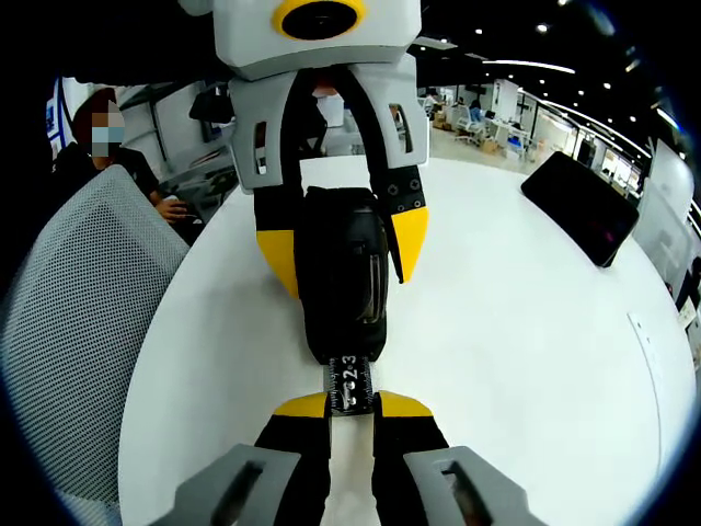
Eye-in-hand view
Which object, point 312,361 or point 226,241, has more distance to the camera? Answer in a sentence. It would be point 226,241.
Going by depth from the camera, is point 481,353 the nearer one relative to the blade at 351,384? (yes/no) No.
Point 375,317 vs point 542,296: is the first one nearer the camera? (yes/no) Yes.
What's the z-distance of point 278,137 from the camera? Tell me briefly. Depth: 9.1 cm.
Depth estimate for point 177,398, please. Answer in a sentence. I'd say 12.0 cm.
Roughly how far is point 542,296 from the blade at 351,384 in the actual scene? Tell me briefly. Approximately 20.0 cm.
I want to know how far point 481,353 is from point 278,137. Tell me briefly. ~18.4 cm
